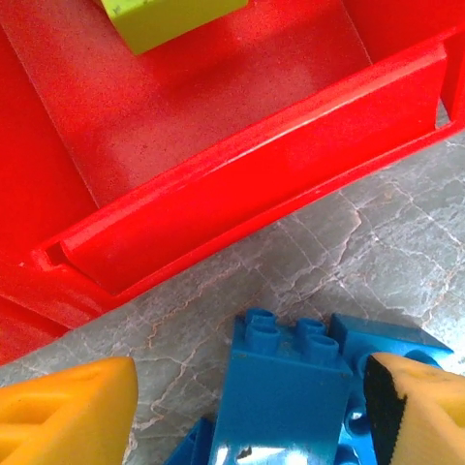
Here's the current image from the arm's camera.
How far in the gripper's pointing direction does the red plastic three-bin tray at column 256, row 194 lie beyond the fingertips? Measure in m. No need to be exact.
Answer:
Close to 0.01 m.
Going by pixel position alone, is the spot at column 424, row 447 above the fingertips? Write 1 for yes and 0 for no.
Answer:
0.
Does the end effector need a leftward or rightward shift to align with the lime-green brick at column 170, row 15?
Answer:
Pretty sure it's left.
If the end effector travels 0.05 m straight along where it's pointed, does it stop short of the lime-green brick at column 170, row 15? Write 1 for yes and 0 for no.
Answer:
0
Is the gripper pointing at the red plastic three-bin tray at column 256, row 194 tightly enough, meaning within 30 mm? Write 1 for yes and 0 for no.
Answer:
0
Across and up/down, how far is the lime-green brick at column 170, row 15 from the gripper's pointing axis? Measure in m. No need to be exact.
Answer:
It's 0.02 m left and 0.08 m up in the gripper's frame.
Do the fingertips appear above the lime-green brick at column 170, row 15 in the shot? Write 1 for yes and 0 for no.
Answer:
0.
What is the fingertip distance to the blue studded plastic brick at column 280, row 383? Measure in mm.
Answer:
About 9 mm.
